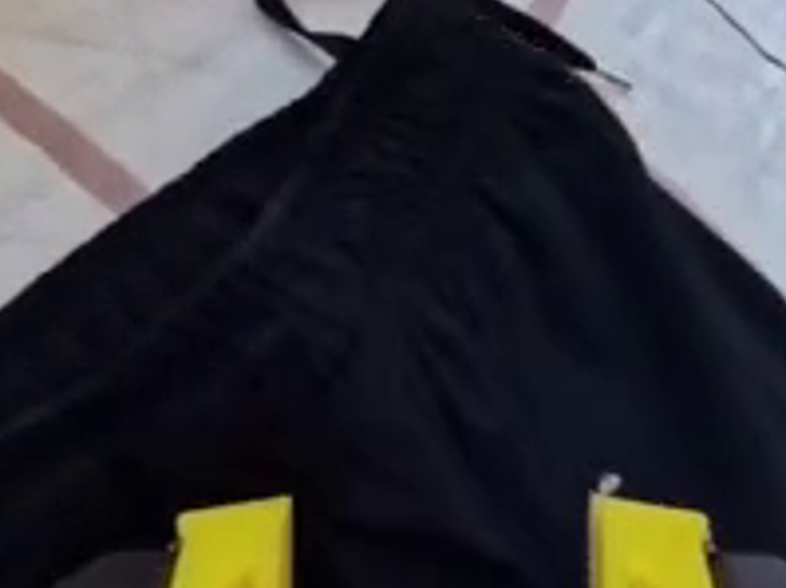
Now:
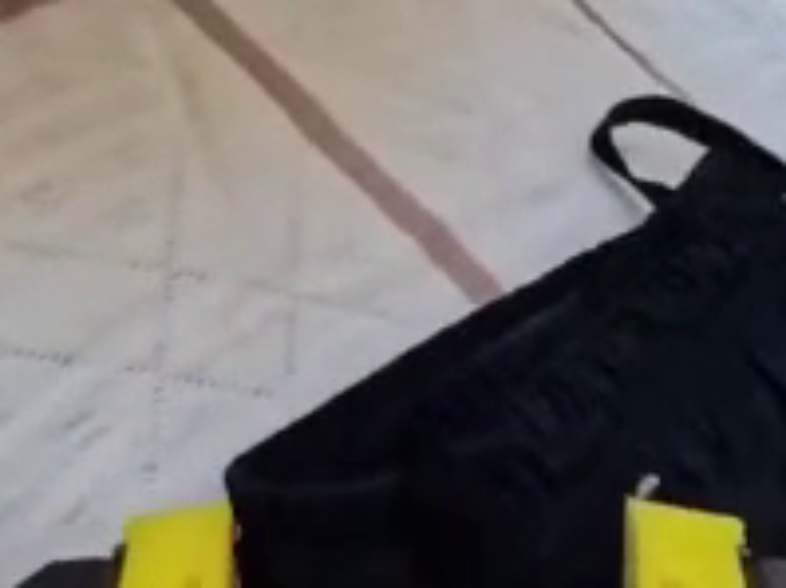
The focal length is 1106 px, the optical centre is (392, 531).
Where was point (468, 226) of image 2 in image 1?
[99, 120]
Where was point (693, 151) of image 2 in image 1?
out of view
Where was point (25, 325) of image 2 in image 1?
out of view
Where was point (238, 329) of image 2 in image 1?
out of view
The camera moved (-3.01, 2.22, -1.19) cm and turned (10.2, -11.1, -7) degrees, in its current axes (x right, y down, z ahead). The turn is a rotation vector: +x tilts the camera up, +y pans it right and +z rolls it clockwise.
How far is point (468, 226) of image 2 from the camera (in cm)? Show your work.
Same point in image 1: (99, 120)
Lens distortion: too large to triangulate
Depth ≈ 28.5 cm
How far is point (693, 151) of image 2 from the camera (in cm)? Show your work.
Same point in image 1: out of view, so can't triangulate
Depth ≈ 36.6 cm
